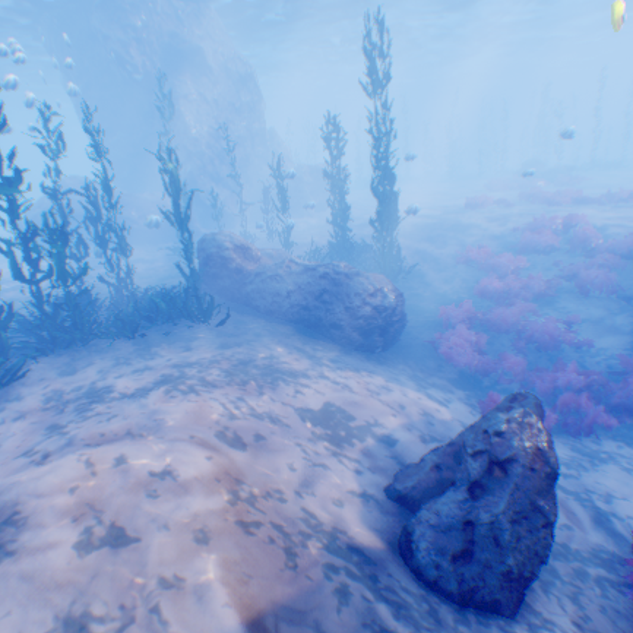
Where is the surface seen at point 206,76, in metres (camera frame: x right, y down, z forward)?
(-6.43, -13.88, 27.02)

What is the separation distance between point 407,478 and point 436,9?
125ft

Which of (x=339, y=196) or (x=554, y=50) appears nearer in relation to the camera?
(x=339, y=196)

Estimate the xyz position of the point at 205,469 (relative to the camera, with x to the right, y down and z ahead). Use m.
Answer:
(-1.20, 1.65, 4.92)

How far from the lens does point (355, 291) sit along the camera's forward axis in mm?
11972

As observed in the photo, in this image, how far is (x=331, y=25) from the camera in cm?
3550

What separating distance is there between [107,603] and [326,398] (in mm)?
5505

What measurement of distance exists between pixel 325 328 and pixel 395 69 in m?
56.9

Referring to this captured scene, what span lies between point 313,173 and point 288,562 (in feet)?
97.8

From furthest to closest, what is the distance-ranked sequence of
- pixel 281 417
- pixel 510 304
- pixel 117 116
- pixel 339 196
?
pixel 117 116 → pixel 339 196 → pixel 510 304 → pixel 281 417

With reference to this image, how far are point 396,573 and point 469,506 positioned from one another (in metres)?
1.06

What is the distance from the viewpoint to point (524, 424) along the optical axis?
543cm

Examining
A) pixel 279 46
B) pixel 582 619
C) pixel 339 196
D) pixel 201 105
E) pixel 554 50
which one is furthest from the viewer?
pixel 554 50

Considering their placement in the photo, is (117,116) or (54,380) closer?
(54,380)

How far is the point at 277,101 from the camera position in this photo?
76656 millimetres

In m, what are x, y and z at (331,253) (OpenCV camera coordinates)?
(0.52, -2.45, 18.44)

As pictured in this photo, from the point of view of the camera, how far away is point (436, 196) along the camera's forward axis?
113ft

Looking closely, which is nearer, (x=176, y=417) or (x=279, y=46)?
(x=176, y=417)

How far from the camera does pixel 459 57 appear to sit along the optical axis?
56160 millimetres

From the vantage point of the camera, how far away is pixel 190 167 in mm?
26276

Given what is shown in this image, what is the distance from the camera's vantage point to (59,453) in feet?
15.9

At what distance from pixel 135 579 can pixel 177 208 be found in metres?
10.7

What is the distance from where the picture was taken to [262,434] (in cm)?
630
